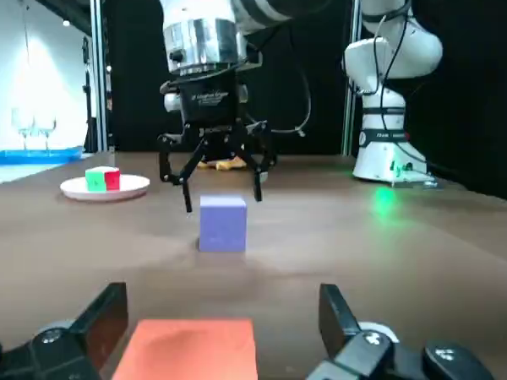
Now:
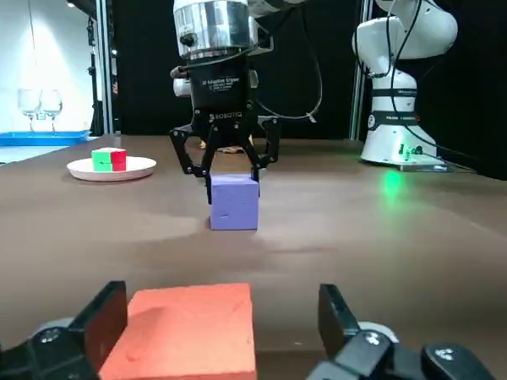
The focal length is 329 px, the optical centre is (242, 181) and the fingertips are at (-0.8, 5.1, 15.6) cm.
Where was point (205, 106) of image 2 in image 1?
[195, 120]
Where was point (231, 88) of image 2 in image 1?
[221, 102]
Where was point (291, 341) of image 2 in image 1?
[283, 367]
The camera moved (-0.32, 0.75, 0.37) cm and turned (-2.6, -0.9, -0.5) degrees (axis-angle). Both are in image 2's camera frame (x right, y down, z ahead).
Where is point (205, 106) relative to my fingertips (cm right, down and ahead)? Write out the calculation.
Match in image 1: (195, 120)
Lens distortion: small
Corrected for the turn = (195, 120) rotated by (2.6, 0.9, 0.5) degrees = (200, 104)
Shift in x = 200 - 205 = -5 px, too small to triangulate
Depth ≈ 38.4 cm
Right of the camera = (x - centre x) · depth / focal length = (205 - 242) · 38.4 / 329 = -4.3 cm
Down from the camera = (y - centre y) · depth / focal length = (106 - 181) · 38.4 / 329 = -8.8 cm
From the fingertips = (right, down, depth) - fingertips = (-4.3, -8.8, 38.4) - (-0.8, 5.1, 15.6) = (-3.5, -13.9, 22.8) cm
Would the fingertips close on that exact spot? no
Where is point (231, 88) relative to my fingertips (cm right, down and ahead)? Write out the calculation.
Match in image 1: (221, 102)
Lens distortion: small
Corrected for the turn = (221, 102) rotated by (2.6, 0.9, 0.5) degrees = (227, 86)
Shift in x = 227 - 231 = -4 px, too small to triangulate
Depth ≈ 37.5 cm
Right of the camera = (x - centre x) · depth / focal length = (231 - 242) · 37.5 / 329 = -1.3 cm
Down from the camera = (y - centre y) · depth / focal length = (88 - 181) · 37.5 / 329 = -10.6 cm
From the fingertips = (right, down, depth) - fingertips = (-1.3, -10.6, 37.5) - (-0.8, 5.1, 15.6) = (-0.5, -15.7, 21.9) cm
Would the fingertips close on that exact spot? no
